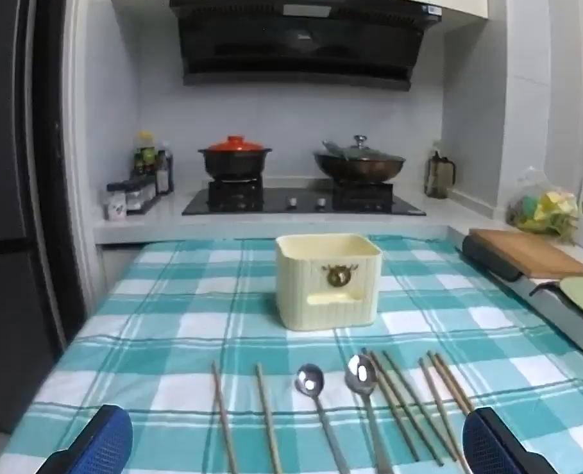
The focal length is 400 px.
Query: Measure how far pixel (x=167, y=79) and pixel (x=228, y=96) are from each other. (in meters)
Result: 0.26
Query: Of pixel (x=228, y=96) and pixel (x=77, y=291), which is a longer way from the camera?
Result: pixel (x=228, y=96)
Query: Can you tell how far pixel (x=31, y=182) is from the camera? (in meters)
Result: 0.90
